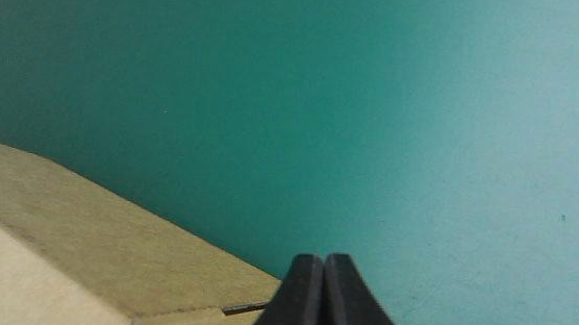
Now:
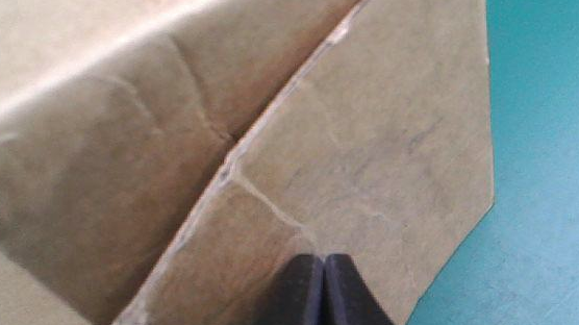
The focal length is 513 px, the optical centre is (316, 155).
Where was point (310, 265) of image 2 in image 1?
on the gripper
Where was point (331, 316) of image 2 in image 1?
on the gripper
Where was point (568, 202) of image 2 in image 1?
hidden
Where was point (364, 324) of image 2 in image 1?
on the gripper
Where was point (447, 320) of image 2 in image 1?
out of view
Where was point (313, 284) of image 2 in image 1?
on the gripper
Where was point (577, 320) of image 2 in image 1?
out of view
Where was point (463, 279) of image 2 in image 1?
out of view
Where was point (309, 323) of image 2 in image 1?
on the gripper
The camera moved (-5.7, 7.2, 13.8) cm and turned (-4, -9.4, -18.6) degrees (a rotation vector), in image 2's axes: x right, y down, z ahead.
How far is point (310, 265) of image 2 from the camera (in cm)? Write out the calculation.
Same point in image 1: it moves with the camera, so can't triangulate
Estimated depth ~ 11.1 cm
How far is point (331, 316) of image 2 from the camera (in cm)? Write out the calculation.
Same point in image 1: it moves with the camera, so can't triangulate
Estimated depth ~ 9.4 cm
